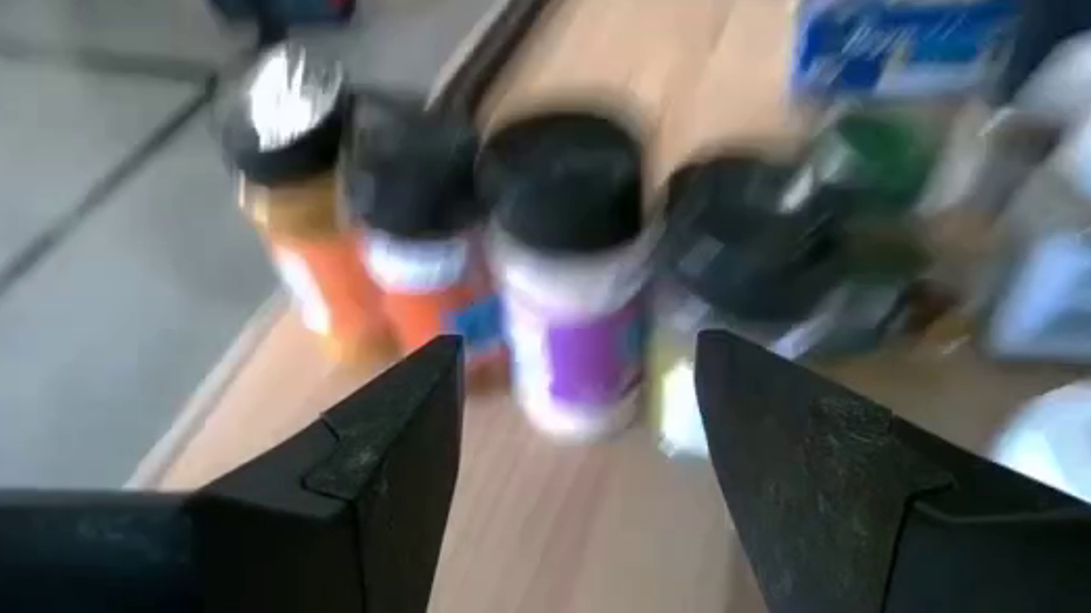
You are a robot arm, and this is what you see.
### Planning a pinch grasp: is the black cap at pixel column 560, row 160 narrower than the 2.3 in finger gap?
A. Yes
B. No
A

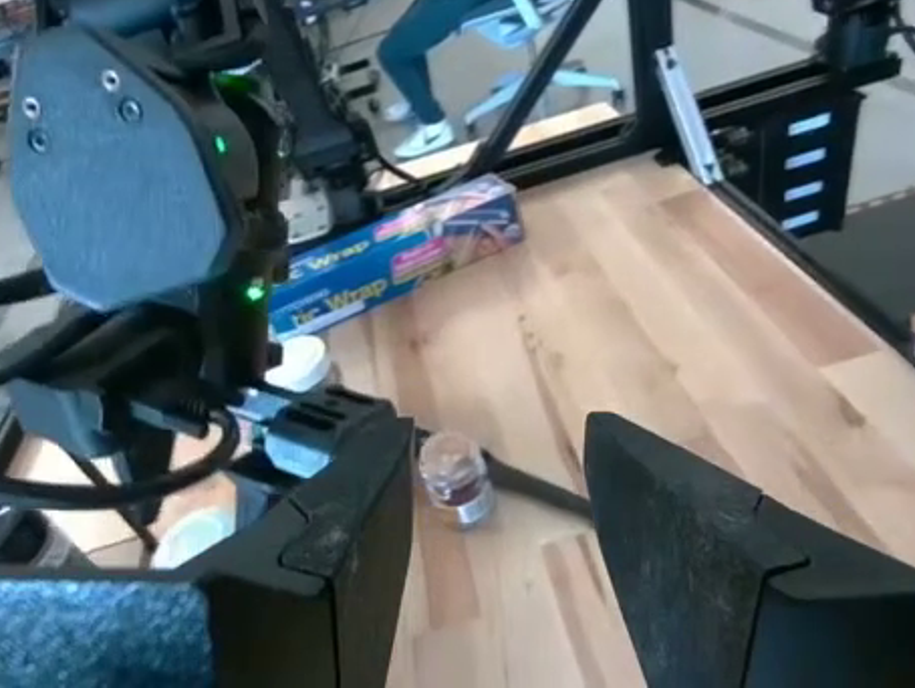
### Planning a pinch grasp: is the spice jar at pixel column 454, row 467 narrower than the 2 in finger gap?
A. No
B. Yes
B

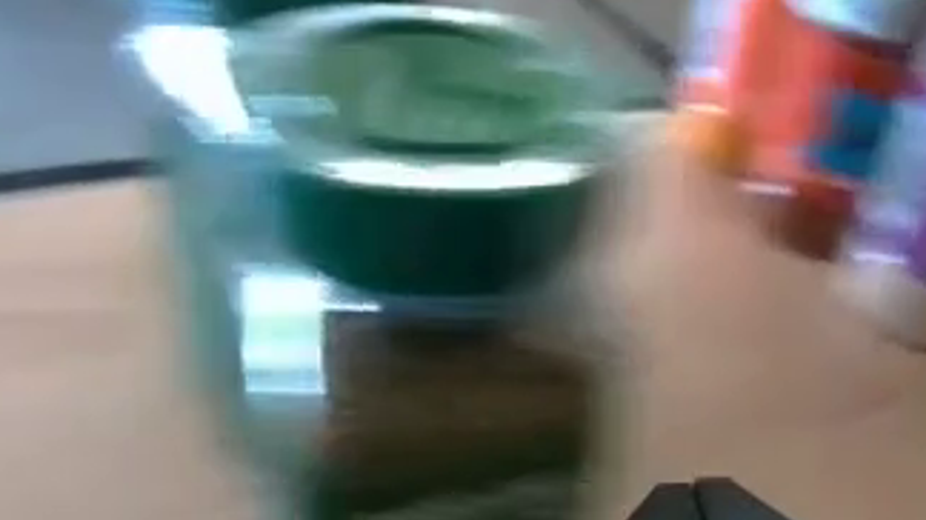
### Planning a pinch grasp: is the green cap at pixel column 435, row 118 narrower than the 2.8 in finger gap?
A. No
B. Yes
B

